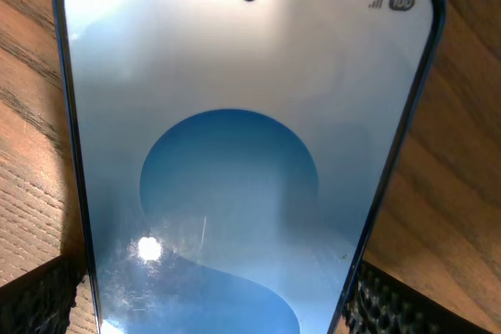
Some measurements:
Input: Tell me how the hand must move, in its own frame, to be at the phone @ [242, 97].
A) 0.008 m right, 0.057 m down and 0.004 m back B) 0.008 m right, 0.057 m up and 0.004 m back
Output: B
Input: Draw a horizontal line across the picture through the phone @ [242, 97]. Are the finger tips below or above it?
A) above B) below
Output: B
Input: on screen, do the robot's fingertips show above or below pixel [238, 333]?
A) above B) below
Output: A
